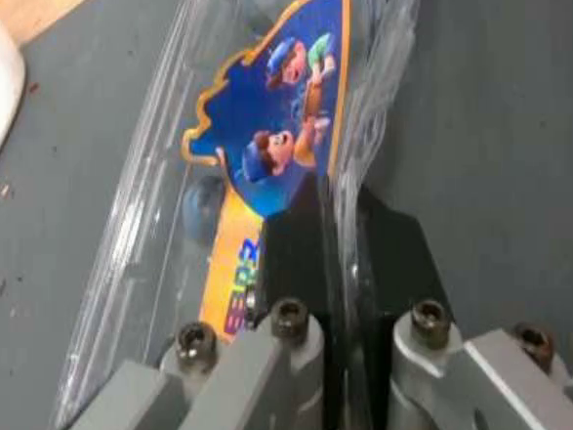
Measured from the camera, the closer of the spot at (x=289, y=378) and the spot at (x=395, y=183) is the spot at (x=289, y=378).
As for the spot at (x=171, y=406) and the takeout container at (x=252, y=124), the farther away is the takeout container at (x=252, y=124).
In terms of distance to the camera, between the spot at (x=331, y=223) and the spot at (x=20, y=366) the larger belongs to the spot at (x=20, y=366).
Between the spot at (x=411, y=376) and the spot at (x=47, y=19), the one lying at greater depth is the spot at (x=47, y=19).
